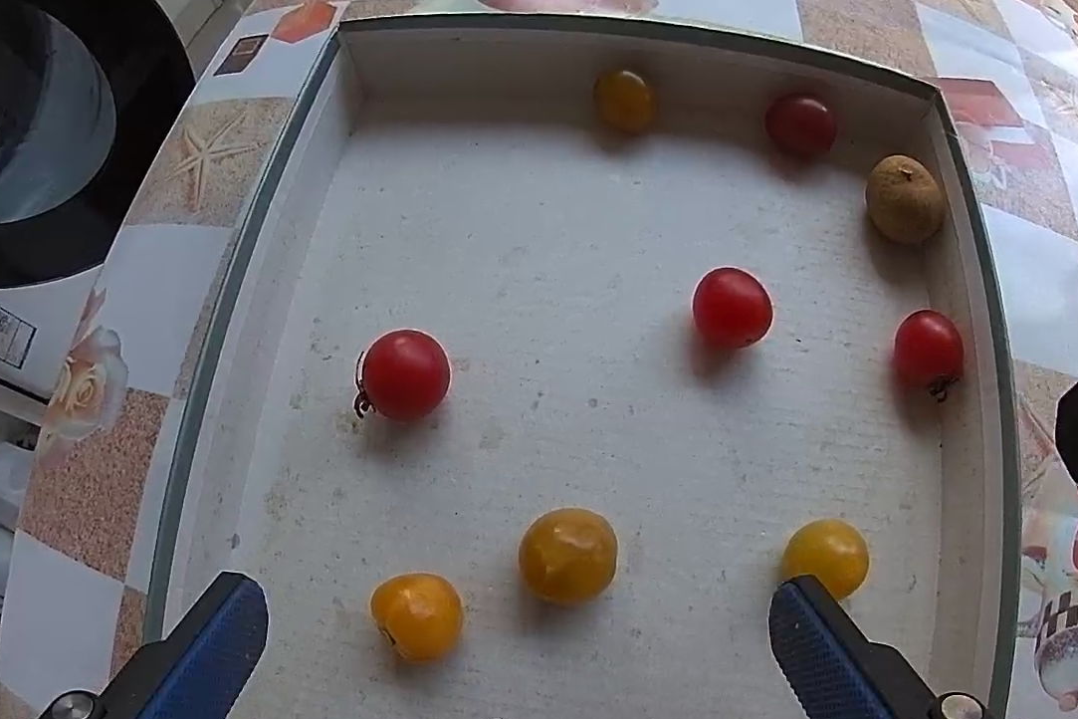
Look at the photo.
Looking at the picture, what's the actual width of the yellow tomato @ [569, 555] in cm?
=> 2.3
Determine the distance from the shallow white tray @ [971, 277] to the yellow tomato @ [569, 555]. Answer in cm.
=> 14.0
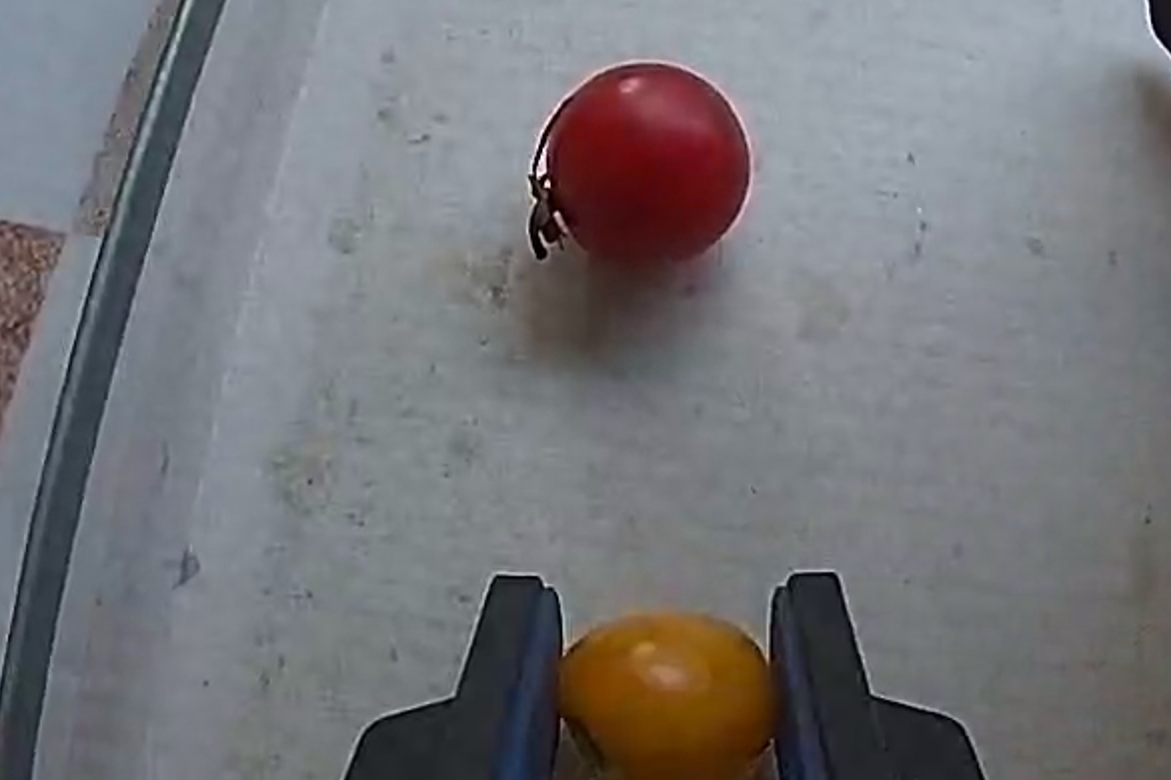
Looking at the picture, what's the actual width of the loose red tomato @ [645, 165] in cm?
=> 2.4
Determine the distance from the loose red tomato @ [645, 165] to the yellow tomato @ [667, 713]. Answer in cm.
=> 5.7
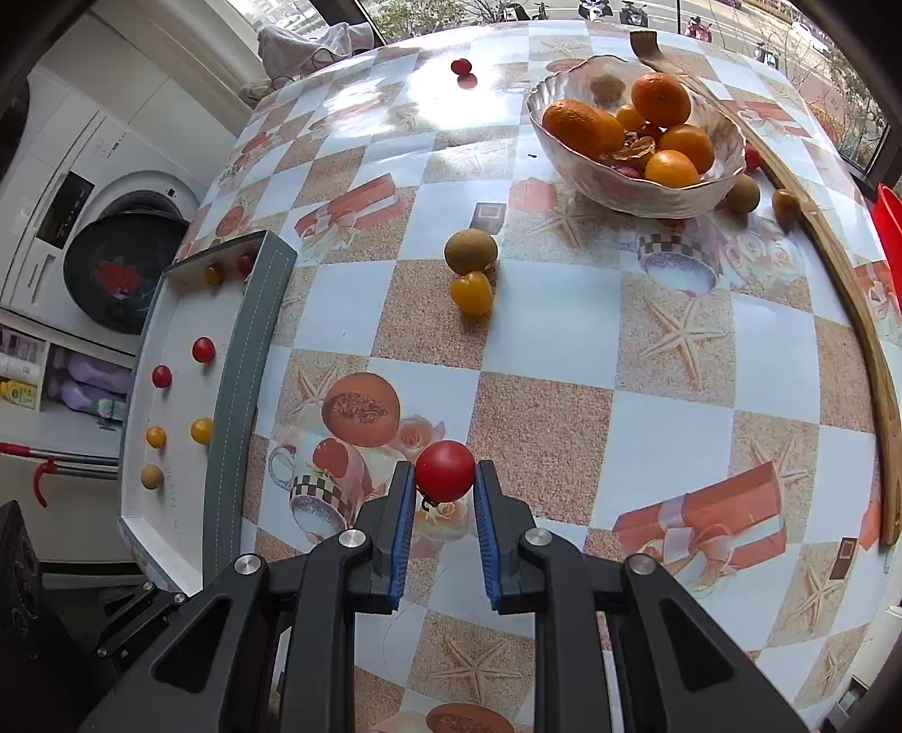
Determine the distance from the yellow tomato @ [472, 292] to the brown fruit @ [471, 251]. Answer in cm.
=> 2.2
